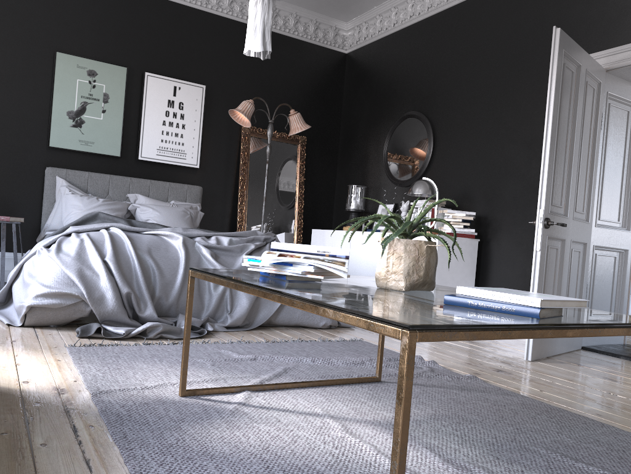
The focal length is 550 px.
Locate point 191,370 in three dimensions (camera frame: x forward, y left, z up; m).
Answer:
(2.83, 0.64, -0.63)

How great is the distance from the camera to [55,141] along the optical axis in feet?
20.0

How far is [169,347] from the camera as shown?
10.9 feet

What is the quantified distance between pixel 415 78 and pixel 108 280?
4605 millimetres

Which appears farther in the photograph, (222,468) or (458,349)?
(458,349)

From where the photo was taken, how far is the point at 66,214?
5.72 metres

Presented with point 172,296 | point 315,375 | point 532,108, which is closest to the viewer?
point 315,375

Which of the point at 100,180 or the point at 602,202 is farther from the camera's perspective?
the point at 100,180

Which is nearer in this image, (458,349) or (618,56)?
(458,349)

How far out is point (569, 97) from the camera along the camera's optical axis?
4.11m

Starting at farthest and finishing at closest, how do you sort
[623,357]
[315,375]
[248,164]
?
[248,164] > [623,357] > [315,375]

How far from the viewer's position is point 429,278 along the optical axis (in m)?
2.05

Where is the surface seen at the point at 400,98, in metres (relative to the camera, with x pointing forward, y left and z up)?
(6.92, -1.08, 1.89)

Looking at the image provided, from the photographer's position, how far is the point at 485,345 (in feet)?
14.5

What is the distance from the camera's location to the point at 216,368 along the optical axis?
9.55 feet

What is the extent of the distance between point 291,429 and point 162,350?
142 centimetres

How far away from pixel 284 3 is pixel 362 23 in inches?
43.8

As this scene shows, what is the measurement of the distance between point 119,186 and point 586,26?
16.6 feet

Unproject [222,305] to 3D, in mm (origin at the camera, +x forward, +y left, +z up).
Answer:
(4205, 719, -445)

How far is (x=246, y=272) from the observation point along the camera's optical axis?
2.34 m

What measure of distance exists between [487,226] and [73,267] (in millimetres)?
3900

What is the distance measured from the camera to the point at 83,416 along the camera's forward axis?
2.05 metres

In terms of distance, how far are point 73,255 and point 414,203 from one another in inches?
106
